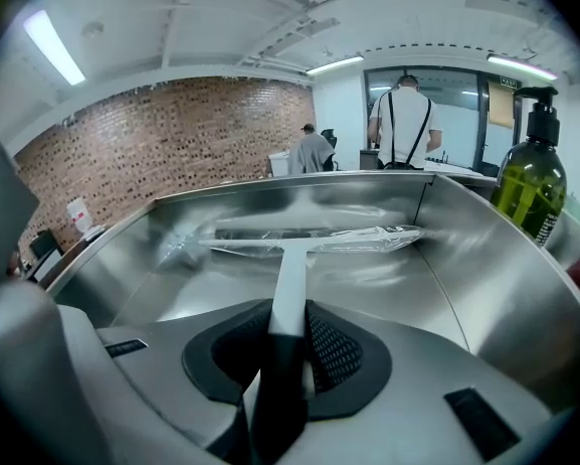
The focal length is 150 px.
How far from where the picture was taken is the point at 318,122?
5.521m

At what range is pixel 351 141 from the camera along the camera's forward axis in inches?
202.83

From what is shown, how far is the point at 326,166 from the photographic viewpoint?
2195 millimetres

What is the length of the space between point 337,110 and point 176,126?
5465mm

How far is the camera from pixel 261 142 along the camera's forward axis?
4.203 meters

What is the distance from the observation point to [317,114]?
533.0 centimetres

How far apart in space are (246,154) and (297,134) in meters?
2.373

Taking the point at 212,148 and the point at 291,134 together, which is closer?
the point at 212,148

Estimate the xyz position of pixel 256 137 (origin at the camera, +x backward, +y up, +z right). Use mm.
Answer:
(-4026, 2848, -987)

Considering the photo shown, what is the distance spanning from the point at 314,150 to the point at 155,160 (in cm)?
334.8

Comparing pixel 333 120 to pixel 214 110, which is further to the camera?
pixel 333 120

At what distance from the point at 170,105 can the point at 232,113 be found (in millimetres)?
1596

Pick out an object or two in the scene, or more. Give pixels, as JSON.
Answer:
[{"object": "steel cart bin", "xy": [471, 269]}, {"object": "plastic-wrapped cross blade", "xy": [311, 237]}, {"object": "white handle", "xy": [291, 269]}]

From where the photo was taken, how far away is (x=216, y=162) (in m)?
3.475

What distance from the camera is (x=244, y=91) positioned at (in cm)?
321.8

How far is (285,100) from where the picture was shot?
4.253 m

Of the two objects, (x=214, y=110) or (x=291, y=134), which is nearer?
(x=214, y=110)

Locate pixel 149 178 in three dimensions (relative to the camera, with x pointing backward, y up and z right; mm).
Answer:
(-2485, 1167, -3085)
